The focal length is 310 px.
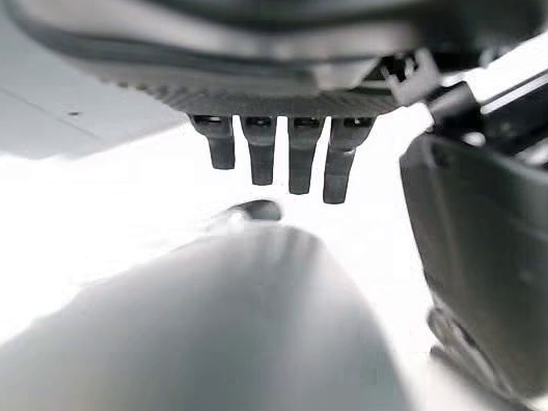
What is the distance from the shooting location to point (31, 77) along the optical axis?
0.20 m

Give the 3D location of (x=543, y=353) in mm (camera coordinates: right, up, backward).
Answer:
(55, -30, -63)

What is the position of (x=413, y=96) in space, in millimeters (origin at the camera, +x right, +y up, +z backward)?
(29, 23, -65)

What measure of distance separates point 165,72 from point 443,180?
59 mm

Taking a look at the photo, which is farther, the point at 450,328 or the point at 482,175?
the point at 450,328

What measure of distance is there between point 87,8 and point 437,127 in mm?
66

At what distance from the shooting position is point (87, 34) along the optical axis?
0.05m

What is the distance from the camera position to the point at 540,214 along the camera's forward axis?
5.2 centimetres

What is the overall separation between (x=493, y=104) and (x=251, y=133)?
93 millimetres

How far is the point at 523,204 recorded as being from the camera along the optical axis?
5.3 centimetres

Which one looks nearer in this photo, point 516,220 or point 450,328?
point 516,220

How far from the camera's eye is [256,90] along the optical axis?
0.231 feet

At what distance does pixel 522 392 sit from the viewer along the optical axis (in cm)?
7.2

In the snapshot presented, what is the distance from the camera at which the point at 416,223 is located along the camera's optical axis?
0.08m

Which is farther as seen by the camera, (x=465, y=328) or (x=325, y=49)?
(x=465, y=328)

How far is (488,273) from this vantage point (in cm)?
6.4

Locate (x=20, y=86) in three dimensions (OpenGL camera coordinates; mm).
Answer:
(-168, 79, -209)

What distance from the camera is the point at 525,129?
55mm

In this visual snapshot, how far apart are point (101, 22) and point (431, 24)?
0.05 m

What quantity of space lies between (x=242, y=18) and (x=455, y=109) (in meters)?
0.04
